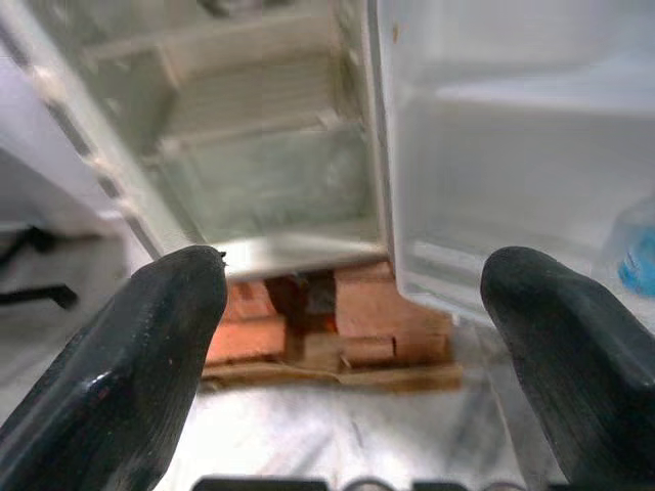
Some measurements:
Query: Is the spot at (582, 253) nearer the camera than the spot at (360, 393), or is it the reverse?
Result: the spot at (582, 253)
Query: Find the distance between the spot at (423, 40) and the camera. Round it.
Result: 41cm
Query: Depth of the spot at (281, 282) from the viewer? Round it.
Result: 96cm
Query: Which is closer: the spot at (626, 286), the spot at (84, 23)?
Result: the spot at (626, 286)
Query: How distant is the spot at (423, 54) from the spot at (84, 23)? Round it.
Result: 48cm
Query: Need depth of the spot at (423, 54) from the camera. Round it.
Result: 42cm
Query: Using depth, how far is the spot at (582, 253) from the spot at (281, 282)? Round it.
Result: 62cm
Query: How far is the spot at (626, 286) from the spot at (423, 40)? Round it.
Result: 36cm
